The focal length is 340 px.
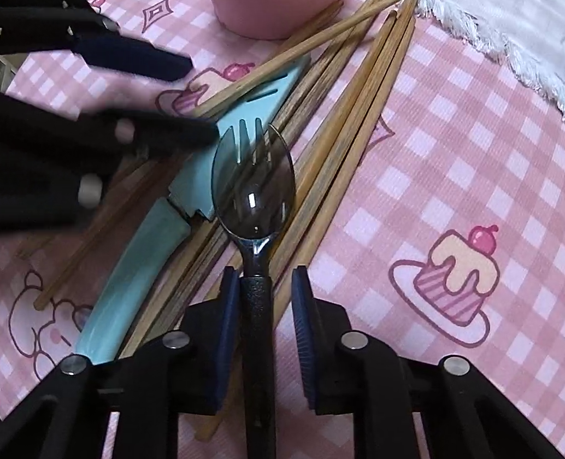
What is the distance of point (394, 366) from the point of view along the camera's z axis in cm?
7.3

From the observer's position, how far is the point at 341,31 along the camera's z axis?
15.2 centimetres

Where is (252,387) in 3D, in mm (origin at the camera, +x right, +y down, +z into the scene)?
(-10, 59, 115)

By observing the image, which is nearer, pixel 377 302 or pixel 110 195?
pixel 377 302

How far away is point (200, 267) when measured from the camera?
140mm

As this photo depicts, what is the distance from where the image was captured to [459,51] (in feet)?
0.496

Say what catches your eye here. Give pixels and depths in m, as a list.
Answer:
- fork (246, 140): 0.137 m
- black-handled spoon (255, 188): 0.129 m
- light blue knife (153, 237): 0.141 m
- pink checked tablecloth (481, 156): 0.139 m

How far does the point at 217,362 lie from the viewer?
0.076 meters

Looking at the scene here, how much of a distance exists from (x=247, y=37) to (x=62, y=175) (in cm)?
13.4

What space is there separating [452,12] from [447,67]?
4.4 centimetres

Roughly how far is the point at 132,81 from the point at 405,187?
0.160m

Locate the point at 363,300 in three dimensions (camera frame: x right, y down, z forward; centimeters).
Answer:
(3.3, 3.0, 13.4)

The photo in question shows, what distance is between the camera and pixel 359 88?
0.149 metres

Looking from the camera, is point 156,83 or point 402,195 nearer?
point 402,195

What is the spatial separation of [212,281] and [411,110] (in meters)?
0.122

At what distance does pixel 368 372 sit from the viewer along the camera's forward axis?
7.2cm

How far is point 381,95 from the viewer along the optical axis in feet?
0.489

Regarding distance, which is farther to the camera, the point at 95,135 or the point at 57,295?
the point at 57,295
